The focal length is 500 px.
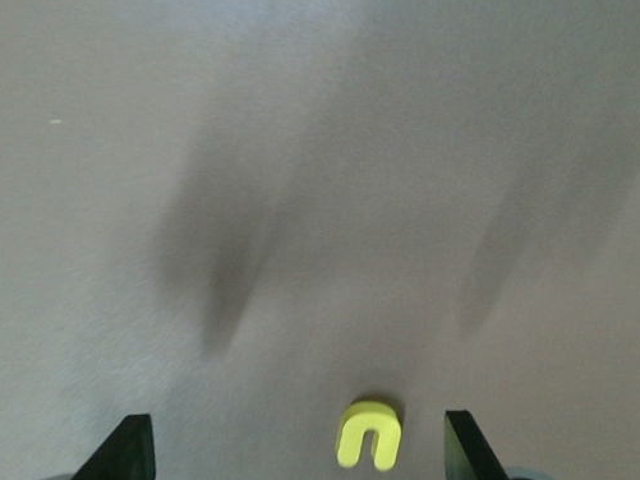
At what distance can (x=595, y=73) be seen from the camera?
0.553 feet

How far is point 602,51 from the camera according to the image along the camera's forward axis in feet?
0.549

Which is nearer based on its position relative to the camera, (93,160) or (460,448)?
(460,448)

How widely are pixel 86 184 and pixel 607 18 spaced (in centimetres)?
18.6

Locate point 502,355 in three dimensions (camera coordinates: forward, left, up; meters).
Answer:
(0.189, -0.071, -0.045)

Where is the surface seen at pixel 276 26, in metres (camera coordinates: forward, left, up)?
(0.161, 0.014, 0.070)

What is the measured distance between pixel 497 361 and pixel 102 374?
148 millimetres

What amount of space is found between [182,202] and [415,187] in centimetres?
8.1

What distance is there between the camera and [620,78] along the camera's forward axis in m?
0.170

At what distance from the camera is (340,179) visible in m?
0.172

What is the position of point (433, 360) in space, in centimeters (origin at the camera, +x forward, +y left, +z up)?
(18.8, -4.3, -4.6)

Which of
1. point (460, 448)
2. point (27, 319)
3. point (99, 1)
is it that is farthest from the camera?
point (27, 319)

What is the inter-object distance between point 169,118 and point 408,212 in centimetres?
8.8

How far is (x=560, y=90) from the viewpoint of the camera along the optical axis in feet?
0.556

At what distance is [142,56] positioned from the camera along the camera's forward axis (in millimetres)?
160

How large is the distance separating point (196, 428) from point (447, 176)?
132 mm

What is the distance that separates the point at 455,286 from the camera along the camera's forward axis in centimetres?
18.2

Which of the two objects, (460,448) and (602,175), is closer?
(460,448)

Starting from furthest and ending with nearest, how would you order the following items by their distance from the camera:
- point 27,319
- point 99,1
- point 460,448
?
point 27,319, point 99,1, point 460,448

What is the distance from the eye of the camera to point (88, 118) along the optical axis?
16.3 cm

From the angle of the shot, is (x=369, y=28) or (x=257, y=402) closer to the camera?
(x=369, y=28)

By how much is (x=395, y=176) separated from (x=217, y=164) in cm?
6.1

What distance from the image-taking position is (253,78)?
164 mm
